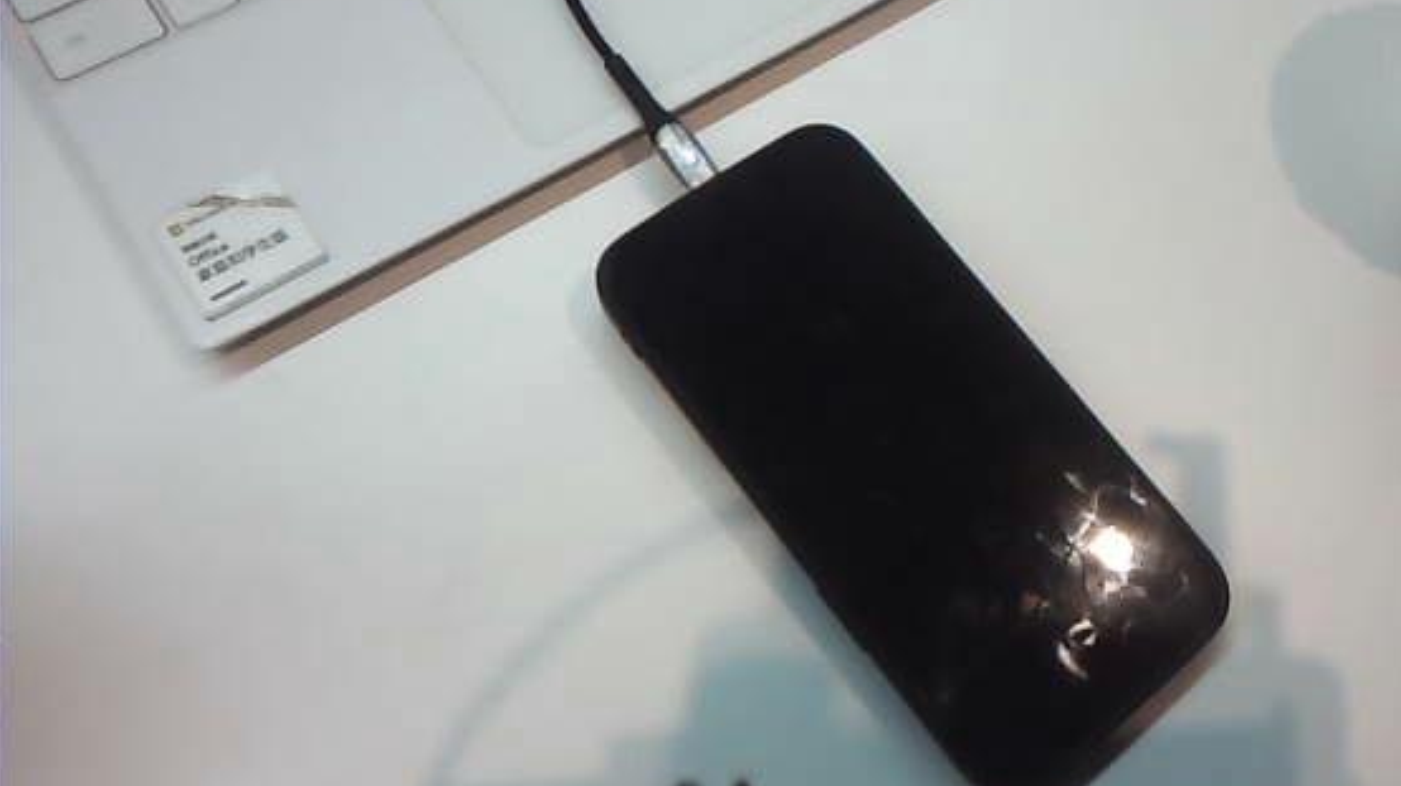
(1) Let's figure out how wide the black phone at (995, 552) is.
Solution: 8.0 cm
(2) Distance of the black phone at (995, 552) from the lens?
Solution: 27.0 cm
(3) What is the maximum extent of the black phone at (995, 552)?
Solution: 16.3 cm
